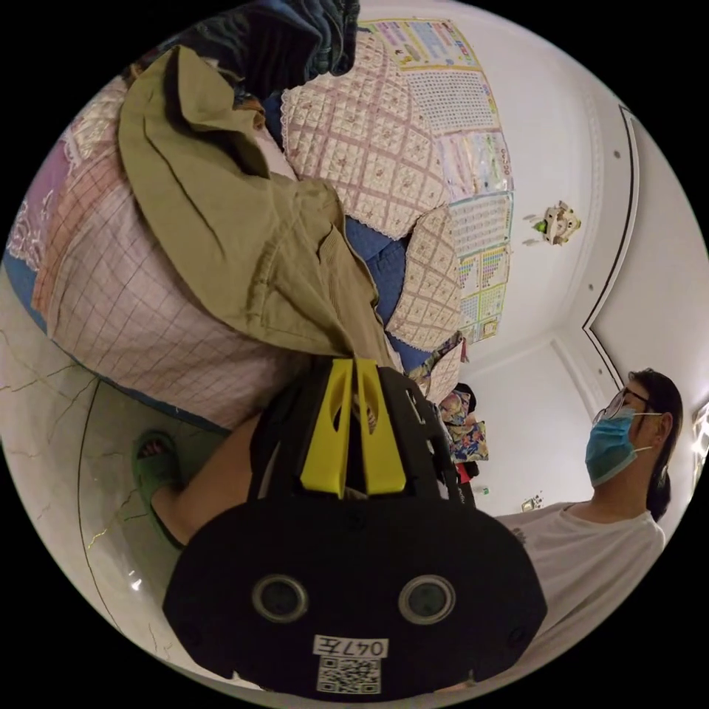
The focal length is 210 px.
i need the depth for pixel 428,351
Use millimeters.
2781mm
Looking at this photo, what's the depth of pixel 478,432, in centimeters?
418.0cm
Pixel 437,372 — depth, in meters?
3.369m
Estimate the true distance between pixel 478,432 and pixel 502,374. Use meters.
1.798m
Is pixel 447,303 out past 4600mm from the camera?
no
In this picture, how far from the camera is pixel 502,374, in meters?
4.789m
